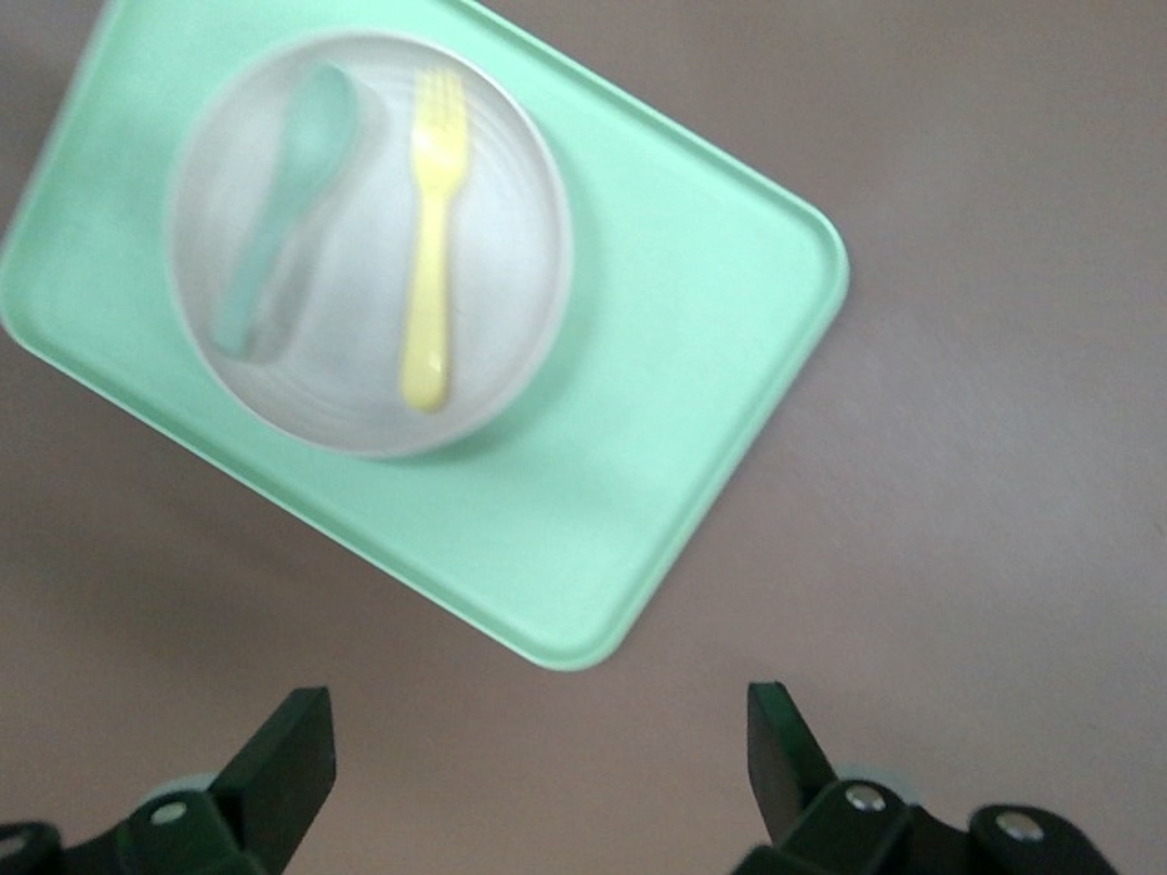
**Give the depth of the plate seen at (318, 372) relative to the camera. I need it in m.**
0.368

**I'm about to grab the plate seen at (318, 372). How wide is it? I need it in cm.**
19.6

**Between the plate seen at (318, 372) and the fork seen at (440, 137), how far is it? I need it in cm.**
13.4

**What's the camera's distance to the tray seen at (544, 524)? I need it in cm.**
36.8

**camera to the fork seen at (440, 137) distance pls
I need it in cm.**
34.4

